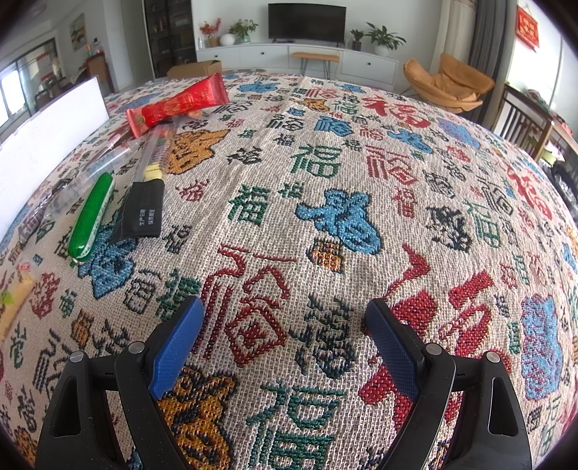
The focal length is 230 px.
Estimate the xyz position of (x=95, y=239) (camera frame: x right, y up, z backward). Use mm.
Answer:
(-150, -3, -136)

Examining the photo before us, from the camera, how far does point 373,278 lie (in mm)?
124

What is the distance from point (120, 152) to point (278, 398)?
258 mm

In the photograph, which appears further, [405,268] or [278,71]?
[278,71]

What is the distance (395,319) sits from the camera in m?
0.086

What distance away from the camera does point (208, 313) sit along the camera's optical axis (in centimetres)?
10.9

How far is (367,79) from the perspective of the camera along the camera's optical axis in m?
1.941

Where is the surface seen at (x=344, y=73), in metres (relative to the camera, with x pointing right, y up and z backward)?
(0.587, 1.685, -1.961)

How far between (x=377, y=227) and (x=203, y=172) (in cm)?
14.2

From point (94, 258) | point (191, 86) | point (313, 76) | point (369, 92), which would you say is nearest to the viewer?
point (94, 258)

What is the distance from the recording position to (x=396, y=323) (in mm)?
83

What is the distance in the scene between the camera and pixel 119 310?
0.339ft

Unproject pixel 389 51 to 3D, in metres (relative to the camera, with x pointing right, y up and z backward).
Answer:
(1.067, 1.920, -1.701)

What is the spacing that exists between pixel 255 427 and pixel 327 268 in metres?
0.090

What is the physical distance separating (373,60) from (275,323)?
8.626 feet

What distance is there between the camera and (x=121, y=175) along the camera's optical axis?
0.185 meters

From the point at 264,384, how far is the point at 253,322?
0.031 metres

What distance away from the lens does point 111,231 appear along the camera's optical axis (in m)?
0.140

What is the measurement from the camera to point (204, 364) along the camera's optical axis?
0.301ft

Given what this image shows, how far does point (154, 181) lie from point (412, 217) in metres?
0.196

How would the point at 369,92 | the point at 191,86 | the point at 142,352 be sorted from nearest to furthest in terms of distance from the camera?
the point at 142,352, the point at 191,86, the point at 369,92

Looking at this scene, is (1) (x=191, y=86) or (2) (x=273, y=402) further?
(1) (x=191, y=86)
